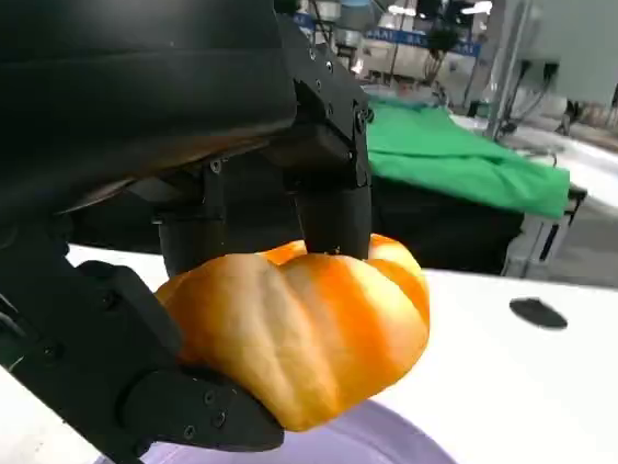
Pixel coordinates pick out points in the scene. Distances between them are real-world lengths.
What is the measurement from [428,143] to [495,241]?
20.4cm

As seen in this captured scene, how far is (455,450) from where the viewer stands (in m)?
0.27

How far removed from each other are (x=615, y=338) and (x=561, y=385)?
0.14 m

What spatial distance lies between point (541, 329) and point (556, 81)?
34.20 inches

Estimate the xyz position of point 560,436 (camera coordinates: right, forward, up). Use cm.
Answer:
(17.5, 29.6, -14.3)

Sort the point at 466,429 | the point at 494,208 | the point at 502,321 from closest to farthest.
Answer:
the point at 466,429 → the point at 502,321 → the point at 494,208

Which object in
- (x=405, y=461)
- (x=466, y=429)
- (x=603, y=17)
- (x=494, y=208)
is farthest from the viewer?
(x=603, y=17)

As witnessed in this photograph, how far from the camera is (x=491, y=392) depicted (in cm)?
32.9

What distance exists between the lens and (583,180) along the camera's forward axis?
0.85 metres

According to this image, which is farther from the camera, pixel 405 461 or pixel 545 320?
pixel 545 320

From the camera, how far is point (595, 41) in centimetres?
93.1

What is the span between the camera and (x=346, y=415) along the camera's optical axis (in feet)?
0.85

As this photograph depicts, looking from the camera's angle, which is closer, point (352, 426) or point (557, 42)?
point (352, 426)

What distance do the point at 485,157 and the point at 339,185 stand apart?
2.142 ft

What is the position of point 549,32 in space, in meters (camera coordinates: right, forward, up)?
(0.586, 1.060, 0.488)

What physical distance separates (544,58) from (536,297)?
85.5 cm

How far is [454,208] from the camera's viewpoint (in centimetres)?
68.0

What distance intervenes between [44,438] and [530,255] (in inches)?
28.03

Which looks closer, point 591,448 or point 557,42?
point 591,448

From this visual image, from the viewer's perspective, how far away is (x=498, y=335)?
0.41 m

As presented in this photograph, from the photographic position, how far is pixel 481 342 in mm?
391

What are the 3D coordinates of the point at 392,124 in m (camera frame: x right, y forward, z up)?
(0.176, 0.918, 0.227)

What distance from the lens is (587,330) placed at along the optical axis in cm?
44.0
